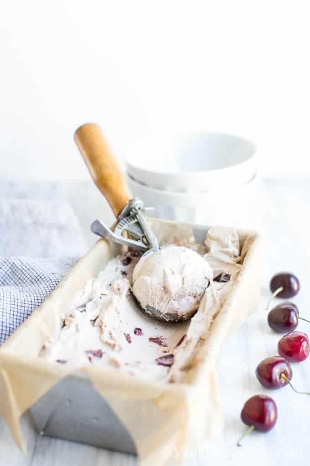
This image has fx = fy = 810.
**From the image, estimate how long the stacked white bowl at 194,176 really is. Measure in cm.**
about 12.8 centimeters

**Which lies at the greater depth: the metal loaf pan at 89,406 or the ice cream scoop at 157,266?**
the ice cream scoop

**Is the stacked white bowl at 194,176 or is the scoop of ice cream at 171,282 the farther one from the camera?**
the stacked white bowl

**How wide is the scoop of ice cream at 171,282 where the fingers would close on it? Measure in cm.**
about 6.0 centimeters

